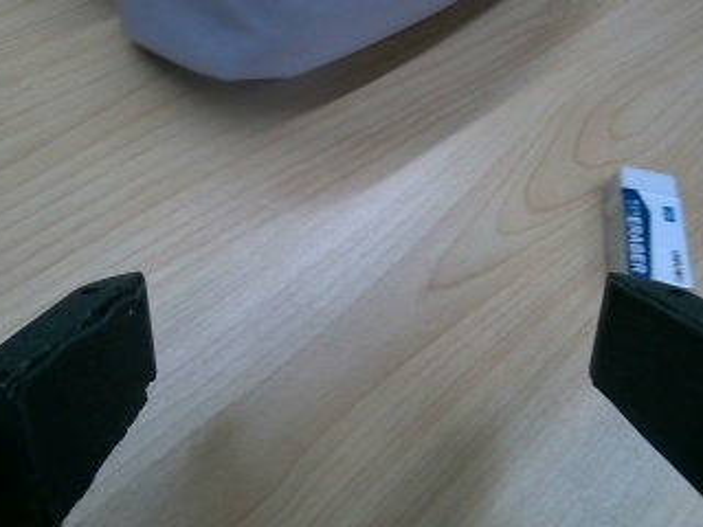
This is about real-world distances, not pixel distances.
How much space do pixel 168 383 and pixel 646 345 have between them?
10.4 cm

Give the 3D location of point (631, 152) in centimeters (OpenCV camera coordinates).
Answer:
(10.0, -4.0, 17.5)

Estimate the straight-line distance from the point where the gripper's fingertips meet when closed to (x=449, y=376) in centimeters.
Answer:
3.4

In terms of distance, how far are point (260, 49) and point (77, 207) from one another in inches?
2.90

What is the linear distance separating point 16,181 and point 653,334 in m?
0.173

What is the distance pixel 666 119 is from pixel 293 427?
17.8 centimetres

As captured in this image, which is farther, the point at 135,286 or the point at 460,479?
the point at 460,479

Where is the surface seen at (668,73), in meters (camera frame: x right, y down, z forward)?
(0.129, -0.078, 0.201)

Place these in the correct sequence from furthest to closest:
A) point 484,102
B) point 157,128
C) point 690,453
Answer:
point 484,102 → point 157,128 → point 690,453

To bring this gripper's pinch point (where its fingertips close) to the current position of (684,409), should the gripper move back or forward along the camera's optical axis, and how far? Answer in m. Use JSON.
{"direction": "back", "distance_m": 0.041}

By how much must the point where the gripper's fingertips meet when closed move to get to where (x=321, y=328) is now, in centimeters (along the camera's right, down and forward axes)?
(-1.1, 1.0, 1.6)

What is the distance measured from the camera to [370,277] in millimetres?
139

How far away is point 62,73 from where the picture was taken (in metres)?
0.172

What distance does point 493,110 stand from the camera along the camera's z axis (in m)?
0.180

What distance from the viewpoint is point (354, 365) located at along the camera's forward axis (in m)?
0.126

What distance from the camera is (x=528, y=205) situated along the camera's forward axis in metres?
0.158

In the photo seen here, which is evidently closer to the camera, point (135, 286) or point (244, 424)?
point (135, 286)

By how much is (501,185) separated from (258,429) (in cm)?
10.9

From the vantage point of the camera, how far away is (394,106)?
17.7 centimetres

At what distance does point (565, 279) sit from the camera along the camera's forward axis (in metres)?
0.145

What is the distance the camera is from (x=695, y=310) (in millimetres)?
74

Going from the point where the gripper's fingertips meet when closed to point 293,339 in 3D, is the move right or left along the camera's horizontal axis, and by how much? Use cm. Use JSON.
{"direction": "left", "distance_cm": 1.9}

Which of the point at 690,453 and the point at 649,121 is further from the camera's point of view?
the point at 649,121

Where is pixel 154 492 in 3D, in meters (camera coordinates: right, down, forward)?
(-0.045, 0.053, 0.106)

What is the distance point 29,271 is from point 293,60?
0.320ft

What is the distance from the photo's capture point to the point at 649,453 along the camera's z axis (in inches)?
4.76

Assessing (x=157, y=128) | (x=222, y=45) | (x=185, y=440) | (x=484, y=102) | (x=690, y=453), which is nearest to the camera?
(x=690, y=453)
